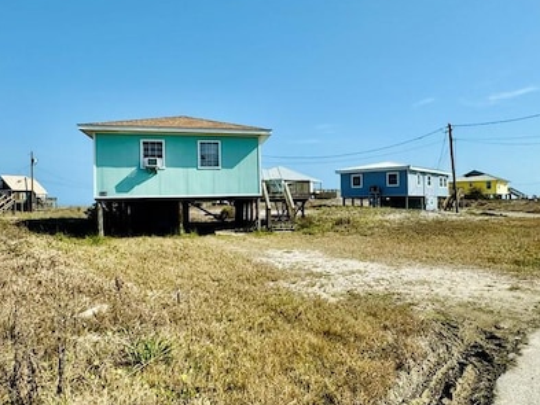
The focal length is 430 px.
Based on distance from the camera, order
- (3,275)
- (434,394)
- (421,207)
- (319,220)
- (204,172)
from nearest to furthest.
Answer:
(434,394), (3,275), (204,172), (319,220), (421,207)

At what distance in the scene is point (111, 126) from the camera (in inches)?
712

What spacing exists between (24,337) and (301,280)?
511 cm

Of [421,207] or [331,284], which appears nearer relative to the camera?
[331,284]

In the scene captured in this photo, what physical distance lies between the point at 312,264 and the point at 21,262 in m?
6.20

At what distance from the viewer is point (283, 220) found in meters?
23.2

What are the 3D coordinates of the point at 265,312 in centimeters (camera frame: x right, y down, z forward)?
(-4, 156, 622)

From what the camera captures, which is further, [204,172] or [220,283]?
[204,172]

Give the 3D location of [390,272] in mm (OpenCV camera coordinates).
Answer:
(2797, 1622, 9735)

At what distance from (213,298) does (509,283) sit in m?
5.82

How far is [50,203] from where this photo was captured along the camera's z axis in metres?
54.8

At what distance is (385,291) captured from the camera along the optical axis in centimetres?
777

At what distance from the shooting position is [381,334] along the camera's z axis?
17.2 ft

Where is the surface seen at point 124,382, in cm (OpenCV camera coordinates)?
(-120, 151, 383)

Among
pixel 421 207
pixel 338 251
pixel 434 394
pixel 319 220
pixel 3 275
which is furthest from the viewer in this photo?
pixel 421 207

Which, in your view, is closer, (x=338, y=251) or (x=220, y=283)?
(x=220, y=283)

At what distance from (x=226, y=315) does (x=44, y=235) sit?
11.1 meters

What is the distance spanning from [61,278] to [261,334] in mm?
4084

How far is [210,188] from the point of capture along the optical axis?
64.1 ft

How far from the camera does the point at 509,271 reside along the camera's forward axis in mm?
9506

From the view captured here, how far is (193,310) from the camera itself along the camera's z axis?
20.1 ft

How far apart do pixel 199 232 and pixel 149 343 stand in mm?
16542

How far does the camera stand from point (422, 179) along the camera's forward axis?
40042mm
